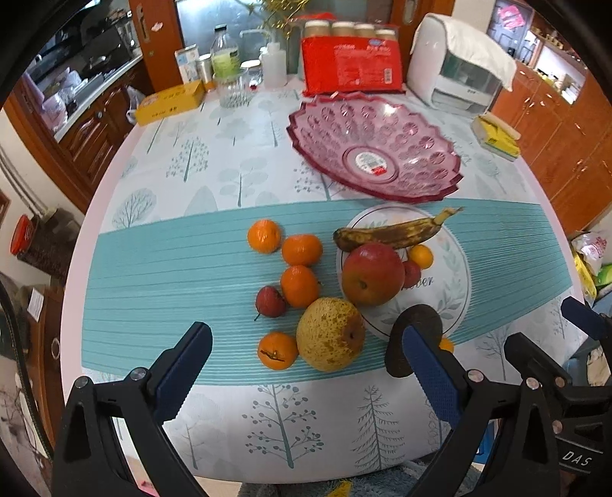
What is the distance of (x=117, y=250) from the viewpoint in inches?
11.34

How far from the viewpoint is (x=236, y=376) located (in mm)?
228

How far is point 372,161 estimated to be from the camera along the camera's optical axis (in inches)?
14.26

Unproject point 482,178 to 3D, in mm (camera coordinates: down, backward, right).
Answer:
(-173, -377, 381)

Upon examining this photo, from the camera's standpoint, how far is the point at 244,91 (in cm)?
42.8

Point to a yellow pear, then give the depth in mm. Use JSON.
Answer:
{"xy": [331, 335], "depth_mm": 194}

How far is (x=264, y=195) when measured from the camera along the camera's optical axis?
330 mm

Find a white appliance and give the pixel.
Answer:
(455, 65)

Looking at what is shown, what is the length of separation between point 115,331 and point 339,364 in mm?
297

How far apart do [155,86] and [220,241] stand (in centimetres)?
68.1

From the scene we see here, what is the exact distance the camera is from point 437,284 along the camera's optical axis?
0.914ft

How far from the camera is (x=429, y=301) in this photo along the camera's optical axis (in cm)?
26.9

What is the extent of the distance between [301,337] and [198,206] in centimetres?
24.5

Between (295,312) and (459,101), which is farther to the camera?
(459,101)

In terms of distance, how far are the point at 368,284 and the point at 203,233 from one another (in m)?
0.224

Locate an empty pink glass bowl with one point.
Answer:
[375, 149]

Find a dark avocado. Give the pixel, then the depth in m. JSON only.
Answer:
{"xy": [422, 316], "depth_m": 0.215}

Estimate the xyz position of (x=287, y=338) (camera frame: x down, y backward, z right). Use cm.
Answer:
(7.8, -22.3, -1.6)

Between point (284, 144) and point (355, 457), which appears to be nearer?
point (355, 457)

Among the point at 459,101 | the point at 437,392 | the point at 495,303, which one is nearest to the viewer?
the point at 437,392

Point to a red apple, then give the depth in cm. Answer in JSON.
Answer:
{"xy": [373, 273], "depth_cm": 22.1}

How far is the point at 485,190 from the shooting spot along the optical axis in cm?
36.3

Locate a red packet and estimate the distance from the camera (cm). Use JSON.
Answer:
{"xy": [352, 65], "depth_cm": 40.2}
